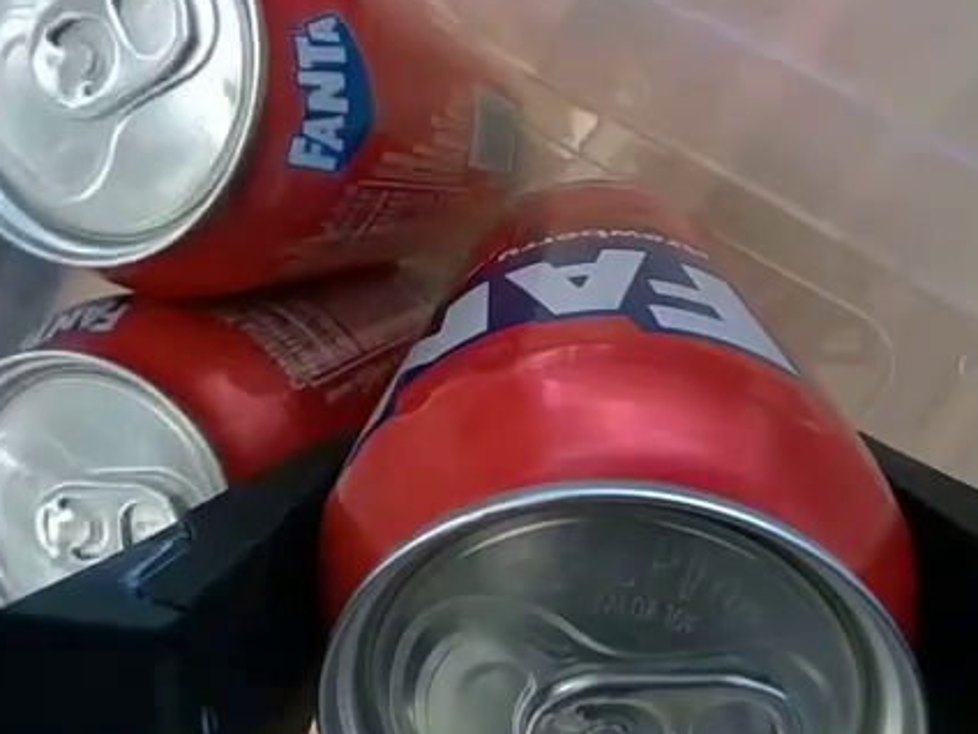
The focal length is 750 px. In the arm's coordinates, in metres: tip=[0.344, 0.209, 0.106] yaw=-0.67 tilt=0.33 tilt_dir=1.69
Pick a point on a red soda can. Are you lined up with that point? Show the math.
Red soda can: at (612, 515)
Going straight down, the gripper lands at: (562, 465)
Error right in the picture ≈ 0.011 m
Error up in the picture ≈ 0.010 m, after correcting for the viewing angle (in raw pixels, the point is below the landing spot)
Picture right, in the arm's axes = (cos(yaw), sin(yaw)) = (cos(-0.67), sin(-0.67)) = (0.784, -0.621)
Picture up, in the arm's axes = (-sin(yaw), cos(yaw)) = (0.621, 0.784)
Move = error right × picture right + error up × picture up = 0.011 × (0.784, -0.621) + 0.010 × (0.621, 0.784) = (0.015, 0.001) m
New position = tip + move = (0.344, 0.209) + (0.015, 0.001) = (0.359, 0.210) m
Distance to move = √(0.015² + 0.001²) = 0.015 m
Lined up (within 0.02 m)? 0.015 < 0.02, so yes
